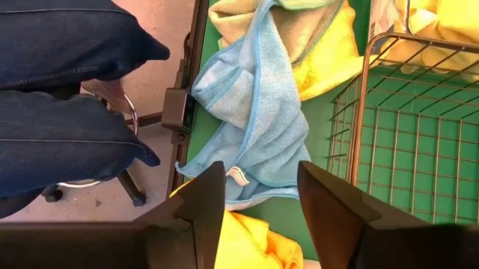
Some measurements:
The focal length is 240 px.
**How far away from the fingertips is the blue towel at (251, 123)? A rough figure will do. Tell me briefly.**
Estimated at 0.14 metres.

